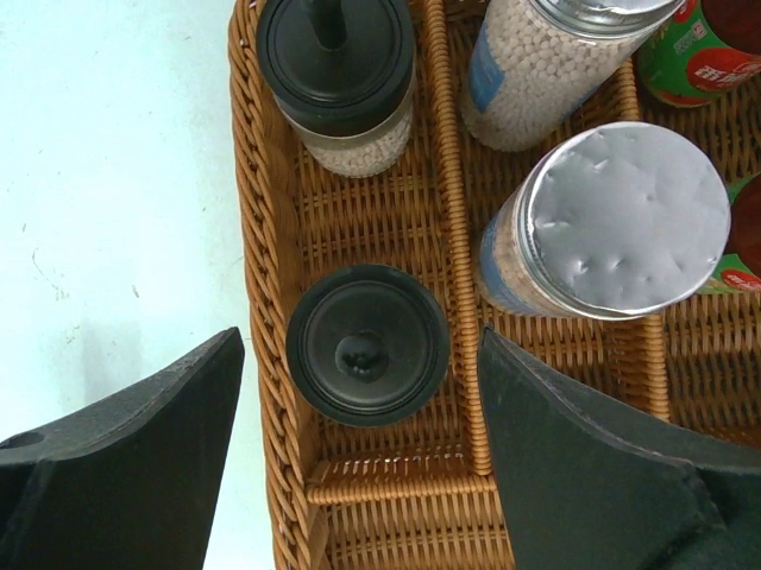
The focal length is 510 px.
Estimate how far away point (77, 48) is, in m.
0.334
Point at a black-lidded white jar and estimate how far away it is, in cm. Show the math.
Position in the image: (335, 44)
Edges: (271, 88), (413, 88)
Size in the image = 413 − 271 = 142 px
Actual size ≈ 5.7 cm
Distance = focal length × actual size ÷ size in the image = 510 × 5.7 ÷ 142 = 20.5 cm
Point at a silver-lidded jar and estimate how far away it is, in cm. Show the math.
Position in the image: (609, 230)
Edges: (599, 318), (611, 123)
Size in the image = √((611 − 599)² + (318 − 123)²) = 195 px
Actual size ≈ 5.6 cm
Distance = focal length × actual size ÷ size in the image = 510 × 5.6 ÷ 195 = 14.6 cm
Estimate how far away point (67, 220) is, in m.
0.330
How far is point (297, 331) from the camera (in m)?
0.194
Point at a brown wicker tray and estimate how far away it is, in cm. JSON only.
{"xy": [739, 367], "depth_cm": 28.2}
